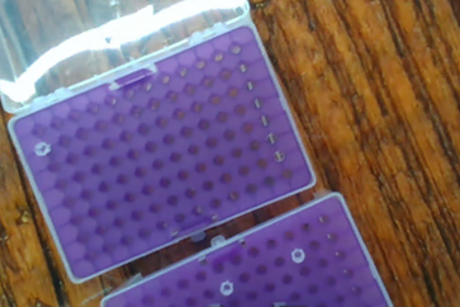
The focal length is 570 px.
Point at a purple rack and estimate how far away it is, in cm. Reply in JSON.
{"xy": [160, 154], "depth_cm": 26.3}
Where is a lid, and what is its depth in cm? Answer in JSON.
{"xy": [90, 3], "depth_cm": 30.8}
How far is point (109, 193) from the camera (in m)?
0.262
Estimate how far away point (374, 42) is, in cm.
30.7
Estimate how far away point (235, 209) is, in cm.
26.2
